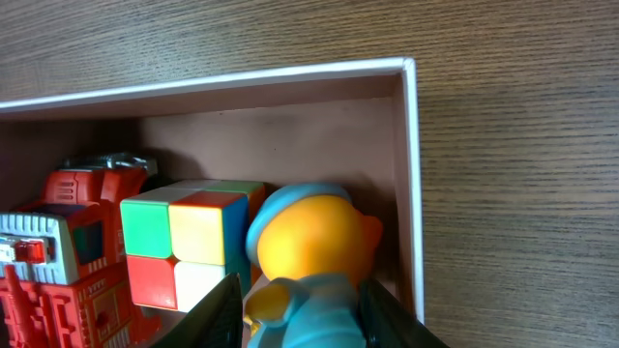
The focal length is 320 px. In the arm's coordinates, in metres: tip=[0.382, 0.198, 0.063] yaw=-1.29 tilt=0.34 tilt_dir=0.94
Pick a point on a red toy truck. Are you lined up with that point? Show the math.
Red toy truck: at (65, 295)
Spot straight below the gripper: (306, 288)
Gap right in the image ≈ -0.106 m
Gap up in the image ≈ -0.022 m
Image right, in the arm's axes = (cos(yaw), sin(yaw)) = (cos(-1.29), sin(-1.29)) = (0.277, -0.961)
Image up, in the arm's axes = (-sin(yaw), cos(yaw)) = (0.961, 0.277)
Move = gap right × image right + gap up × image up = -0.106 × (0.277, -0.961) + (-0.022) × (0.961, 0.277) = (-0.051, 0.096) m
Target = tip + move = (0.382, 0.198) + (-0.051, 0.096) = (0.331, 0.294) m
Distance to move = √((-0.051)² + 0.096²) = 0.109 m
Lined up (within 0.02 m)? 0.109 ≥ 0.02, so no
